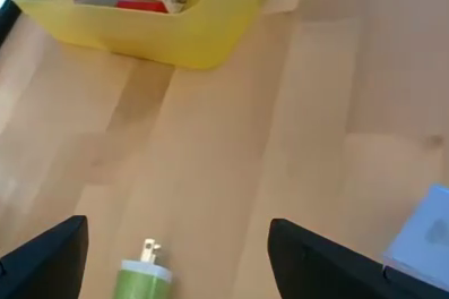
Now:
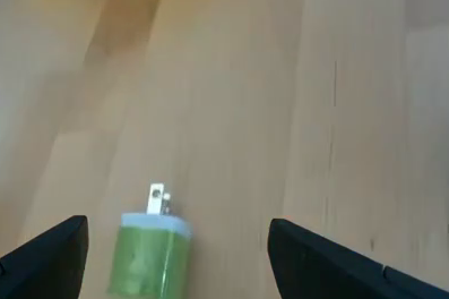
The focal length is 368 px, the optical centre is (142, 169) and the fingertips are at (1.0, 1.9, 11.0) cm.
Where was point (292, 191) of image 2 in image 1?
[248, 252]
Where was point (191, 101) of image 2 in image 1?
[185, 172]
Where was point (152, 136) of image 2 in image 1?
[153, 198]
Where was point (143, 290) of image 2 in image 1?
out of view
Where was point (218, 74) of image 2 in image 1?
[208, 151]
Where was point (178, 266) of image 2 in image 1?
out of view
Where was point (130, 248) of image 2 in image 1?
[126, 286]
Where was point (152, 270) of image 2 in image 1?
out of view
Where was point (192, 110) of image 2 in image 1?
[185, 180]
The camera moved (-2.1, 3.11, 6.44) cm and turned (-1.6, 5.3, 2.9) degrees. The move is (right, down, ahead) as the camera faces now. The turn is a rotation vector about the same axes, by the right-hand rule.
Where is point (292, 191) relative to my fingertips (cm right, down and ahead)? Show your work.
Same point in image 1: (248, 252)
Lens distortion: small
Without the rotation = (248, 252) rotated by (1.6, -5.3, -2.9) degrees = (215, 235)
Shift in x = 215 - 292 = -77 px
Pixels from centre = 215 - 142 = 73 px
Depth = (focal length × move right - pixels from centre × move ahead) / shift = (368 × (-2.1) - 73 × 6.44) / (-77) = (-772.8 - 470.12) / (-77) = -1242.92 / (-77) = 16.1 cm
Right of the camera = (x - centre x) × depth / focal length = (292 - 142) × 16.1 / 368 = 6.6 cm
Down from the camera = (y - centre y) × depth / focal length = (191 - 169) × 16.1 / 368 = 1.0 cm
Offset = (right, down, depth) - fingertips = (6.6, 1.0, 16.1) - (1.0, 1.9, 11.0) = (5.6, -0.9, 5.1) cm
Between the fingers? no
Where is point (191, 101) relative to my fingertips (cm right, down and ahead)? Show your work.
Same point in image 1: (185, 172)
Lens distortion: small
Without the rotation = (185, 172) rotated by (1.6, -5.3, -2.9) degrees = (151, 160)
Shift in y = 160 - 101 = 59 px
Pixels from centre = 160 - 169 = -9 px
Depth = (focal length × move down - pixels from centre × move ahead) / shift = (368 × 3.11 - (-9) × 6.44) / 59 = (1144.48 - (-57.96)) / 59 = 1202.44 / 59 = 20.4 cm
Right of the camera = (x - centre x) × depth / focal length = (191 - 142) × 20.4 / 368 = 2.7 cm
Down from the camera = (y - centre y) × depth / focal length = (101 - 169) × 20.4 / 368 = -3.8 cm
Offset = (right, down, depth) - fingertips = (2.7, -3.8, 20.4) - (1.0, 1.9, 11.0) = (1.7, -5.7, 9.4) cm
Between the fingers? no
